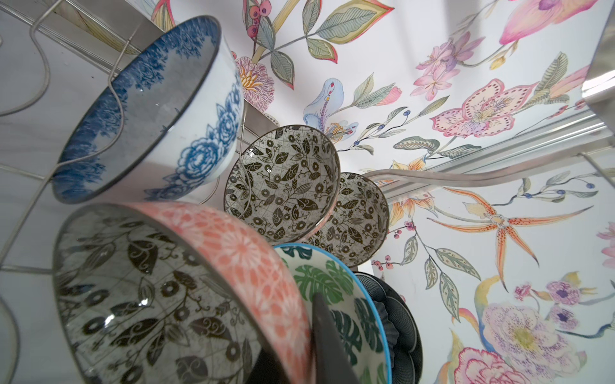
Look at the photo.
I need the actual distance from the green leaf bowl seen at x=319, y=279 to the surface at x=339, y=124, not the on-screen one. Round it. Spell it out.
Twenty-nine centimetres
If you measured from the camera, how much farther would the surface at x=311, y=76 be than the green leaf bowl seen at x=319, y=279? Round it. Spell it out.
Thirteen centimetres
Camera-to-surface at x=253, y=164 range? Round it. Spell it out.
Twenty-four centimetres
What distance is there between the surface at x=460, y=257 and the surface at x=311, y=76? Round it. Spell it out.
Forty-nine centimetres
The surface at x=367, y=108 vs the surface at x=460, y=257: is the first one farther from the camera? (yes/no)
No
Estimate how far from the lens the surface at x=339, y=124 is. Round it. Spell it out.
Forty centimetres
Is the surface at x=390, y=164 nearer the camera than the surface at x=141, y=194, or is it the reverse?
The surface at x=141, y=194
